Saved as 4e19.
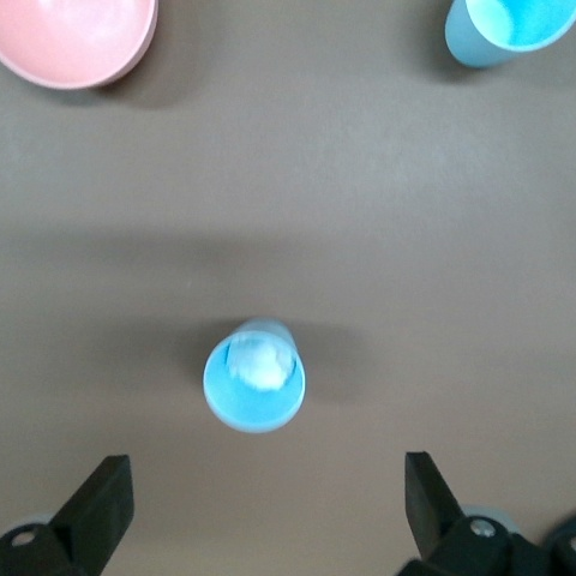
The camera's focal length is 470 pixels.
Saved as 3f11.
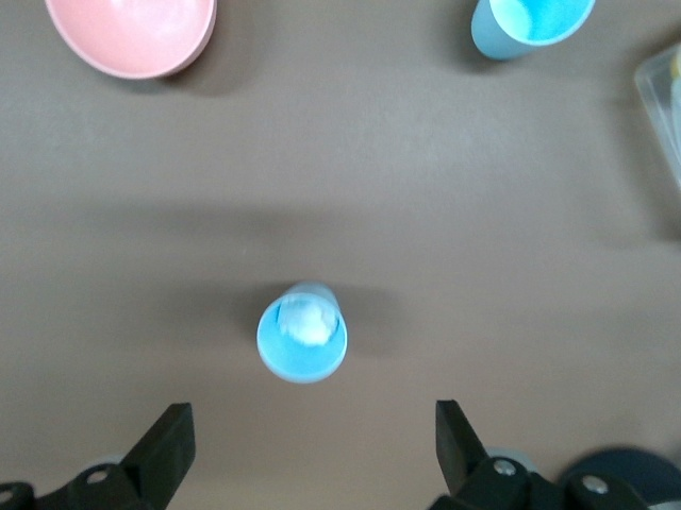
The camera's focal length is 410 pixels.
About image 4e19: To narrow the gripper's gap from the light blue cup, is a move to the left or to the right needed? Right.
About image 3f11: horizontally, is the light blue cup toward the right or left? Right.
